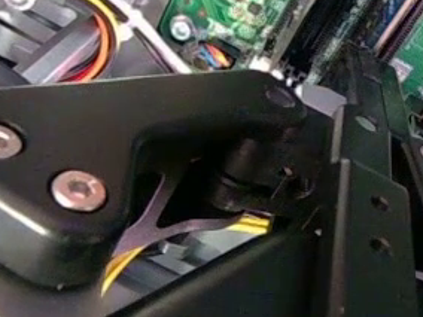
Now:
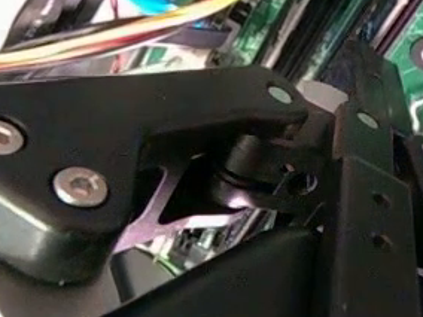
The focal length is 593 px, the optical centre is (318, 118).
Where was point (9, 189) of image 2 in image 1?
on the gripper
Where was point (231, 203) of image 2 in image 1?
moved
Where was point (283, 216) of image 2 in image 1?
on the gripper
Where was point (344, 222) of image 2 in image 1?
on the gripper
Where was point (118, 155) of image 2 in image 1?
on the gripper
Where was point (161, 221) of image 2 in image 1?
on the gripper
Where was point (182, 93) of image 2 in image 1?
on the gripper
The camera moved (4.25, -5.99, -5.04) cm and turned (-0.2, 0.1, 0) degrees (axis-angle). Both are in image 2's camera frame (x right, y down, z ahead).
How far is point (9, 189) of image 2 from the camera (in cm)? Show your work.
Match in image 1: it moves with the camera, so can't triangulate
Depth ≈ 6.9 cm
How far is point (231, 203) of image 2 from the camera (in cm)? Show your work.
Match in image 1: it moved, so can't triangulate
Depth ≈ 11.3 cm
